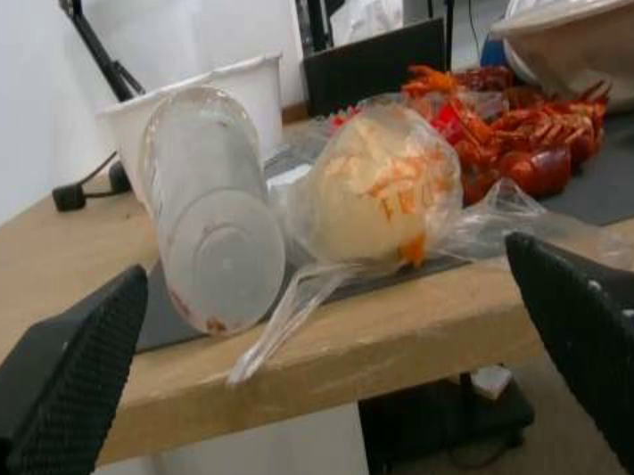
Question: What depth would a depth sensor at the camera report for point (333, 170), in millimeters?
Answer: Depth: 211 mm.

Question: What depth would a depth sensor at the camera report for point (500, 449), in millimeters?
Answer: Depth: 1107 mm.

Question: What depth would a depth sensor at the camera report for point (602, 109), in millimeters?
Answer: Depth: 282 mm.

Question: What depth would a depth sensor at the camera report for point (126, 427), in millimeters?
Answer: Depth: 184 mm.

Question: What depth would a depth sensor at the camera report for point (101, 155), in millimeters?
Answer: Depth: 797 mm.

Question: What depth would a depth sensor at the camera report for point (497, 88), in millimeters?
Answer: Depth: 435 mm.

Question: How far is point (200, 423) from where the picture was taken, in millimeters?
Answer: It's roughly 186 mm from the lens.

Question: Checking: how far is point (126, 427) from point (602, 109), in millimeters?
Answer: Best guess: 304 mm.

